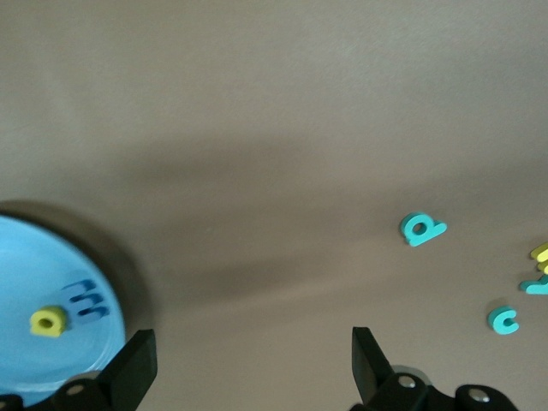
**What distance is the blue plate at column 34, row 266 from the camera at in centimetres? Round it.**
27

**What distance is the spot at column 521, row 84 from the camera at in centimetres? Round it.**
24

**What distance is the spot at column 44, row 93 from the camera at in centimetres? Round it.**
24

